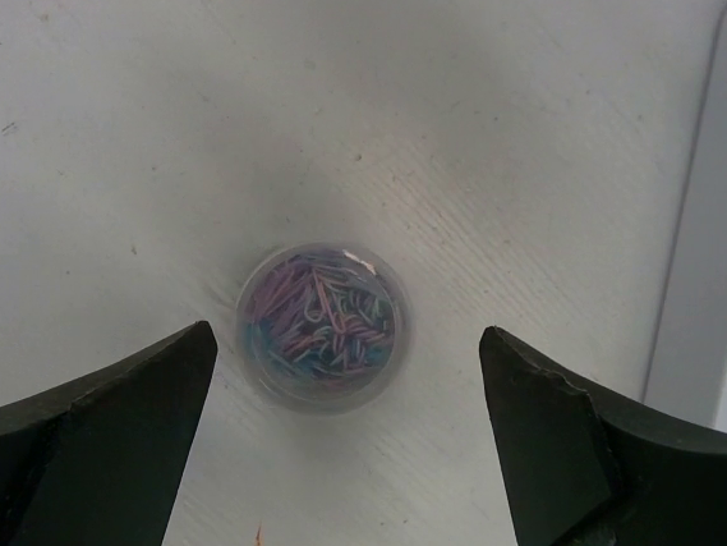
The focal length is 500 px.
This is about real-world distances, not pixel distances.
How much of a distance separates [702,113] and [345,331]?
6.94 inches

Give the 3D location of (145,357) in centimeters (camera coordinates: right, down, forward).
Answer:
(-5.0, 2.0, 11.5)

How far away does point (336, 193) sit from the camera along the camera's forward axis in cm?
20.6

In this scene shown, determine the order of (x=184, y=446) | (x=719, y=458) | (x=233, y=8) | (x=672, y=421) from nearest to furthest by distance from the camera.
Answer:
(x=719, y=458)
(x=672, y=421)
(x=184, y=446)
(x=233, y=8)

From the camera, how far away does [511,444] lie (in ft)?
0.390

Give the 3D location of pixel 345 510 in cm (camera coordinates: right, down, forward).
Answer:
(-0.8, 10.7, 22.2)

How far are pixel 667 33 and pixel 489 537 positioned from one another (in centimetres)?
23.2

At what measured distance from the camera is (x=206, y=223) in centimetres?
20.5

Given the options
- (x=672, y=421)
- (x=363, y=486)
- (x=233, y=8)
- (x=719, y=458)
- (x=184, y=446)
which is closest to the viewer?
(x=719, y=458)

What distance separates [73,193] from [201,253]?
5.6cm

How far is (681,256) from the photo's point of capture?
0.209m

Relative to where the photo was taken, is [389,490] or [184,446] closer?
[184,446]

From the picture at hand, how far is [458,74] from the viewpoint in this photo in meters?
0.203

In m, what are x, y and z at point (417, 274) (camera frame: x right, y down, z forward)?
(0.023, 0.001, 0.212)

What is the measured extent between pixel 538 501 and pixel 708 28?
0.689 ft

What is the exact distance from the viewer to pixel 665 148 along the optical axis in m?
0.210

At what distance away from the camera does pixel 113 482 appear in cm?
9.3

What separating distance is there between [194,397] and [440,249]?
117mm

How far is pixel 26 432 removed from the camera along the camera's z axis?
0.072 m

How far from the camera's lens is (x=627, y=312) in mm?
218

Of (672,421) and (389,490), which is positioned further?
(389,490)

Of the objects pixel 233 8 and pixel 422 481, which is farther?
pixel 422 481

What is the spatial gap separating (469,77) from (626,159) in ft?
0.247
